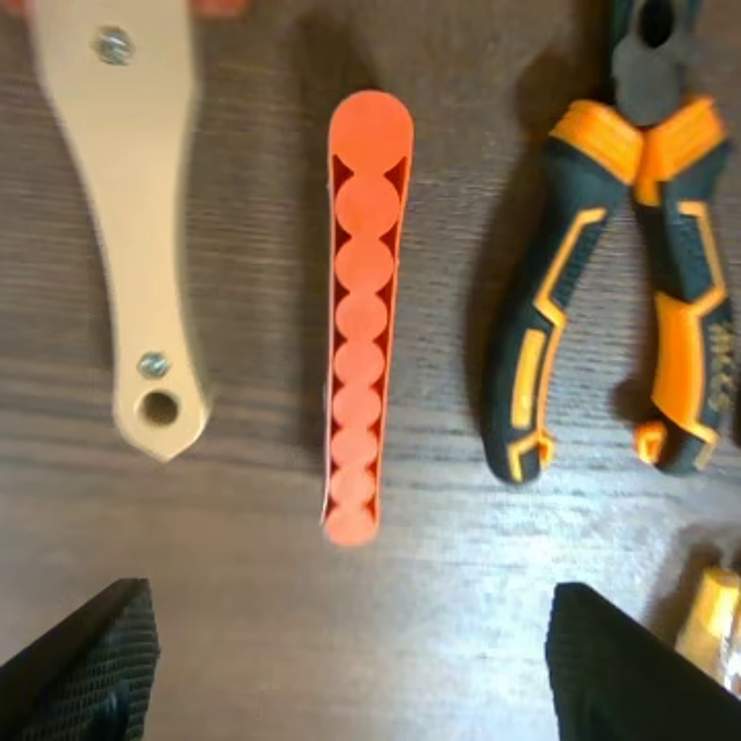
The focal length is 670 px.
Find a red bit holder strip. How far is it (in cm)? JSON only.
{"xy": [371, 140], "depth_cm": 15.1}
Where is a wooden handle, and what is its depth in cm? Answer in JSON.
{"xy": [114, 62], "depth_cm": 14.8}
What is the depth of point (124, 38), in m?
0.147
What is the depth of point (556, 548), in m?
0.225
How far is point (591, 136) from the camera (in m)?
0.155
